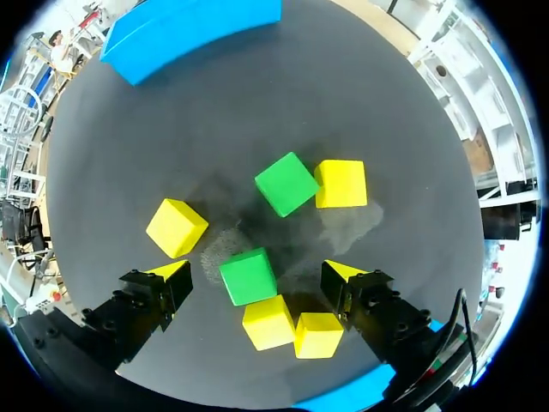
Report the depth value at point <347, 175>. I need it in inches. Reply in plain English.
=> Its depth is about 4.0 inches.
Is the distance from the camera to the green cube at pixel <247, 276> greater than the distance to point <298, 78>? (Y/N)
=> N.
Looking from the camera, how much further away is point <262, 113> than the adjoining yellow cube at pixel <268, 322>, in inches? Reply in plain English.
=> I'd say 1.7 inches.
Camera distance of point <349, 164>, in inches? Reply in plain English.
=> Maybe 4.0 inches.
